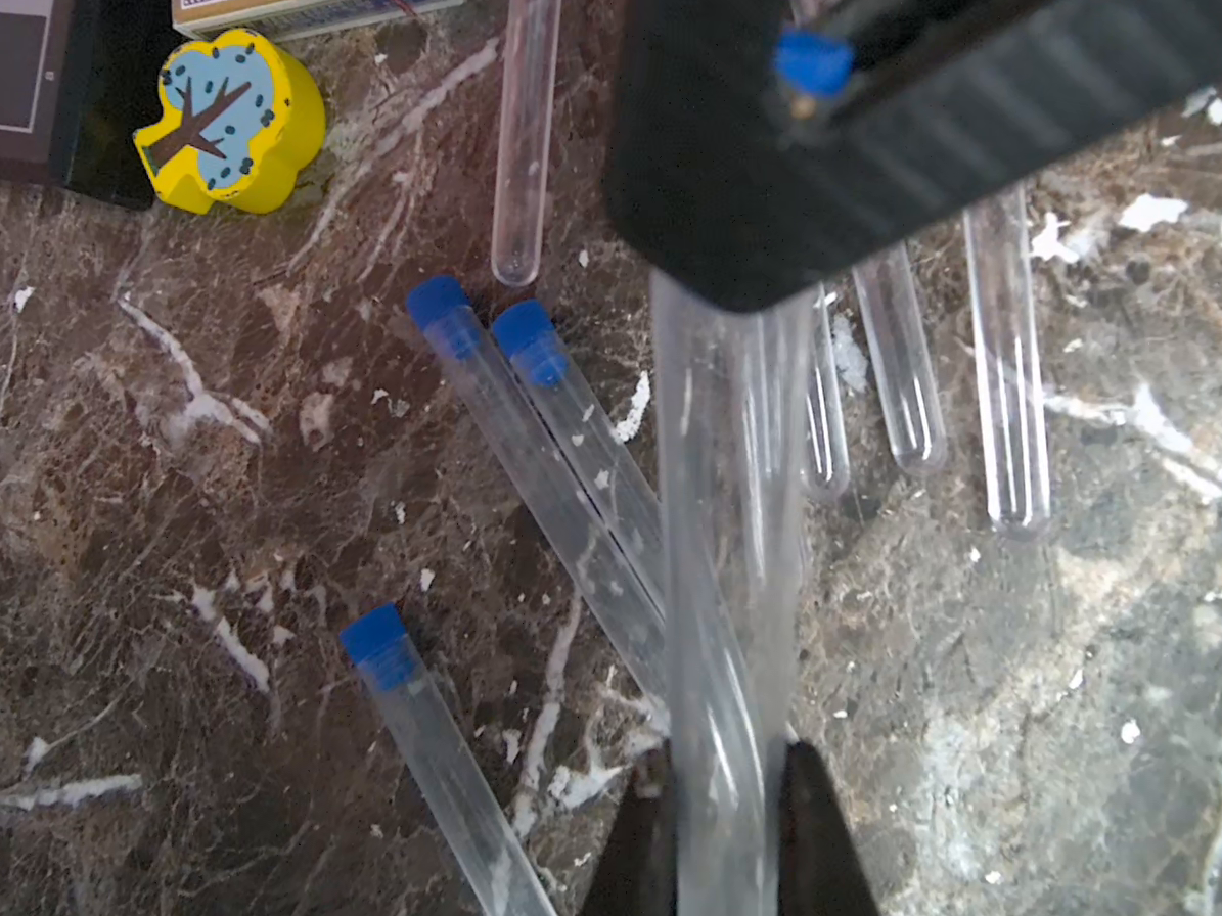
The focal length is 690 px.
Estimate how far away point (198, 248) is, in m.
0.23
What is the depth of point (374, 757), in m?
0.20
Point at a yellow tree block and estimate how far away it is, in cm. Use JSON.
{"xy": [229, 147], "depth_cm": 20.7}
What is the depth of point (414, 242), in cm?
21.1
